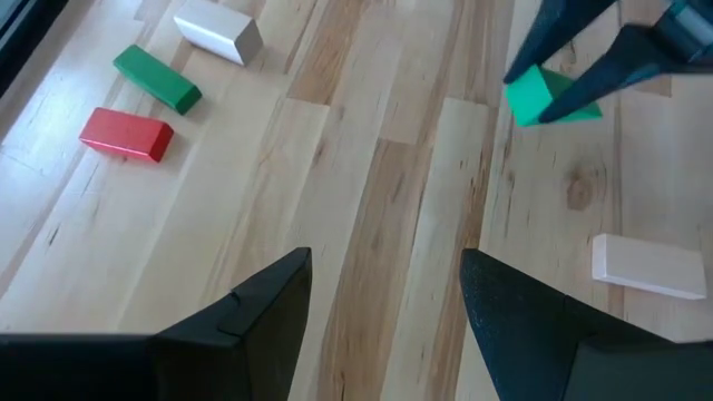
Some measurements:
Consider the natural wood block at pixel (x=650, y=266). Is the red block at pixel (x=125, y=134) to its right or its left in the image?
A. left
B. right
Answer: A.
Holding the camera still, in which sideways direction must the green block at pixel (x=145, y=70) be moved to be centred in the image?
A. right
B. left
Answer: A.
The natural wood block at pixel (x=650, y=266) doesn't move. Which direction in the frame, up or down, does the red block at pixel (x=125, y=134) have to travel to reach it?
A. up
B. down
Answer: B.
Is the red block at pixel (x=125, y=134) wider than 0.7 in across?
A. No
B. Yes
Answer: B.
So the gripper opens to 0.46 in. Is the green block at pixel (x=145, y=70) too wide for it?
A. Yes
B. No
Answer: A.
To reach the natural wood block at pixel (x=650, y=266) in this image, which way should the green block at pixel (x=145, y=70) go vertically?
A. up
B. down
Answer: B.
